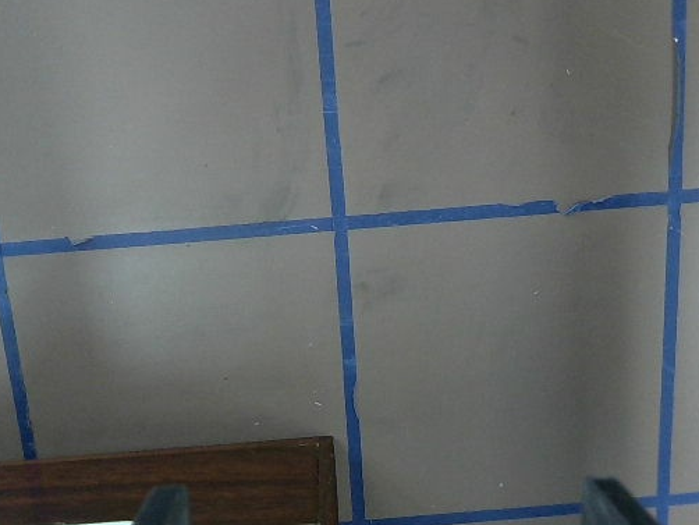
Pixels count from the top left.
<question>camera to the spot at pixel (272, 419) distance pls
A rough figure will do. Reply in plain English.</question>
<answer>Close to 49 cm.</answer>
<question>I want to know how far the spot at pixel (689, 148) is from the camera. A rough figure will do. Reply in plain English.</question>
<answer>46 cm or so.</answer>
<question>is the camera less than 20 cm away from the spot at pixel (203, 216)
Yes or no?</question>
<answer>no</answer>
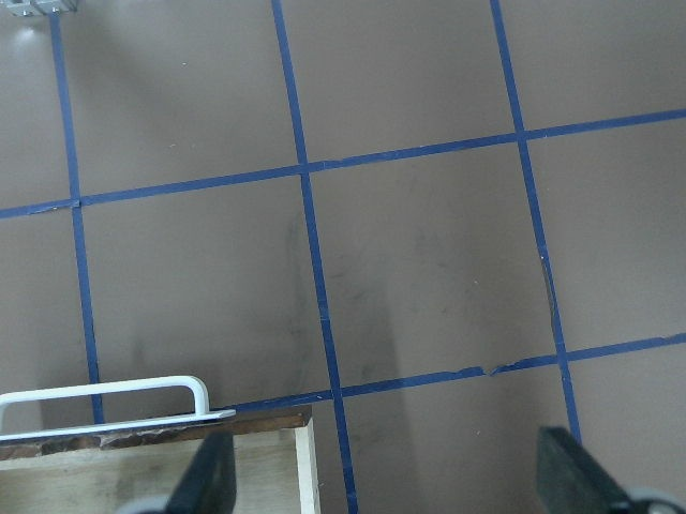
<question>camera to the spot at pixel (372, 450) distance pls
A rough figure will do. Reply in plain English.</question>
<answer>Close to 51 cm.</answer>
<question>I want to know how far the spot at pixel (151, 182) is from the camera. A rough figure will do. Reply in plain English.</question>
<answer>53 cm or so.</answer>
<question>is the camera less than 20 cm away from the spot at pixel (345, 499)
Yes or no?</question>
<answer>no</answer>
